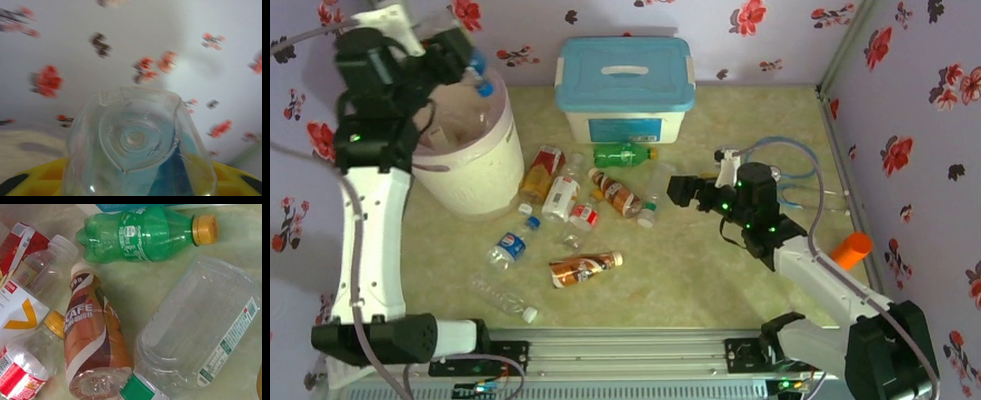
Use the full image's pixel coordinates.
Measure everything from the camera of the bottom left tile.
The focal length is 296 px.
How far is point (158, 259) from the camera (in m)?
0.315
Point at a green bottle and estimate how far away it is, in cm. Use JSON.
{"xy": [133, 235], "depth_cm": 30.6}
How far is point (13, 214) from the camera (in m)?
0.630
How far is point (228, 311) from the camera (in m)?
0.219
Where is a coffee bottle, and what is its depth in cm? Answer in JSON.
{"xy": [91, 337], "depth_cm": 25.9}
